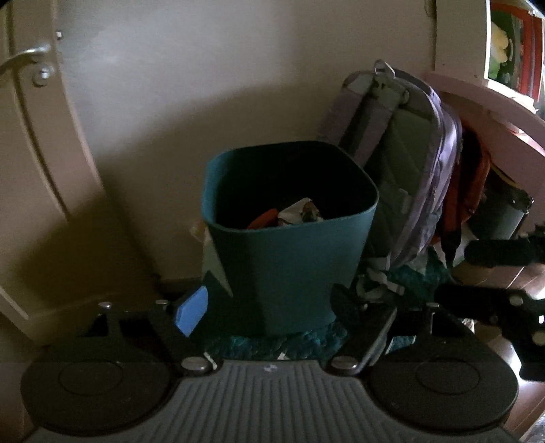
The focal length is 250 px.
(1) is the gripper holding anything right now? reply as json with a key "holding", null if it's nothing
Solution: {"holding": null}
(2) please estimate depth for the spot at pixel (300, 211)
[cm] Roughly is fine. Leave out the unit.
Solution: 49
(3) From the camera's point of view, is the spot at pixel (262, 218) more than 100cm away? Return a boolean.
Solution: false
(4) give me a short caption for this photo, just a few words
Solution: open gripper facing a teal bin
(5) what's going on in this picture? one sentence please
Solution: a black gripper is open in front of a dark teal bin with a few bits of stuff inside, standing by a pale wall with a door on the left and a backpack on the right.
